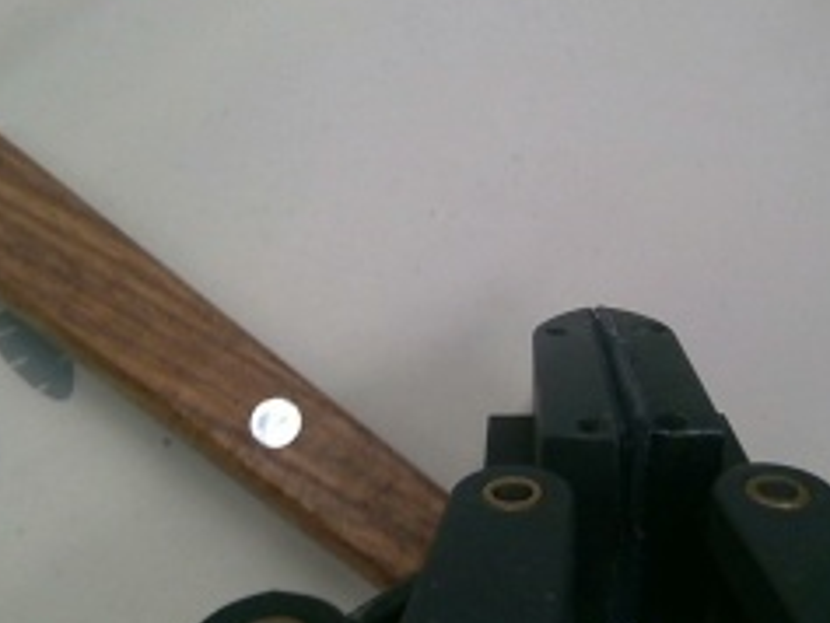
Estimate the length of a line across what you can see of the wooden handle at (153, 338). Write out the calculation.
True span ~ 1.5 cm
Endpoints: (119, 384), (191, 289)
Apparent span = sqrt((191 - 119)**2 + (384 - 289)**2) = 119 px
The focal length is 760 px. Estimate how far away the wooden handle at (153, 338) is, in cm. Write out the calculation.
Distance from the camera = focal length * true span / apparent span = 760 * 1.5 / 119 = 9.6 cm
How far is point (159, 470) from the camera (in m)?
0.10
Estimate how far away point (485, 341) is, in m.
0.12
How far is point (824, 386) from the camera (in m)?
0.14
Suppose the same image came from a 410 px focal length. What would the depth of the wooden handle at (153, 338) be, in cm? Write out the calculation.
Distance from the camera = focal length * true span / apparent span = 410 * 1.5 / 119 = 5.2 cm
